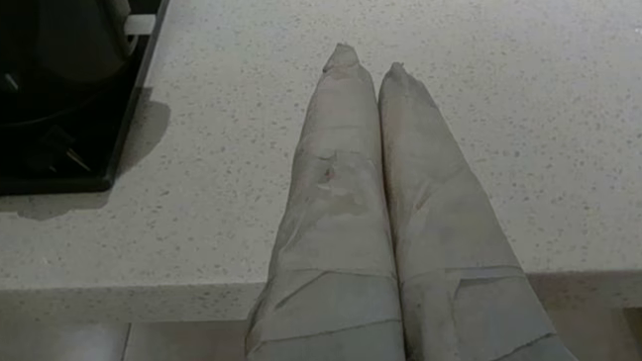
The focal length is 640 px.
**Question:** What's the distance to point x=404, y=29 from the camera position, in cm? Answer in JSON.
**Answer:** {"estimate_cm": 46.1}

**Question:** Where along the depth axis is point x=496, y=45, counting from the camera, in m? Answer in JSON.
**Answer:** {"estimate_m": 0.442}

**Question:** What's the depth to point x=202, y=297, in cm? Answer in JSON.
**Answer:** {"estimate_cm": 33.5}

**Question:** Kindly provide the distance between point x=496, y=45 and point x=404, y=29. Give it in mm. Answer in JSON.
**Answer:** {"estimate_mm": 67}

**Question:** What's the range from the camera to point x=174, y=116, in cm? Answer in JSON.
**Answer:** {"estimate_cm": 41.6}

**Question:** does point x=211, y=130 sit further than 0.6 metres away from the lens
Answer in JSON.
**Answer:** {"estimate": false}

